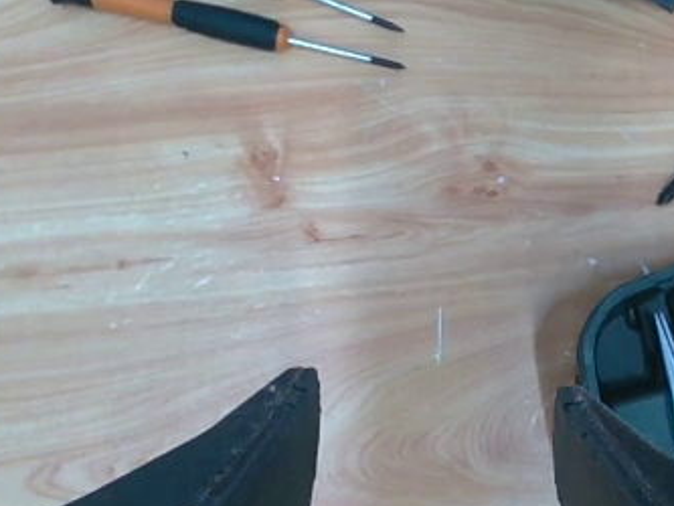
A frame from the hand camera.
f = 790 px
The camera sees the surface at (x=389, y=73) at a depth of 33.3 cm.
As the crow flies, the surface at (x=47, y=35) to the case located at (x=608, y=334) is 25.7 cm.
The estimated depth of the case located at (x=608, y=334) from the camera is 30.6 cm.
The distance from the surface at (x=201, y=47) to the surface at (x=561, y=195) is 16.0 cm.
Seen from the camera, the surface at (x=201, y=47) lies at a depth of 33.8 cm.
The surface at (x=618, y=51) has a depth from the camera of 33.0 cm.
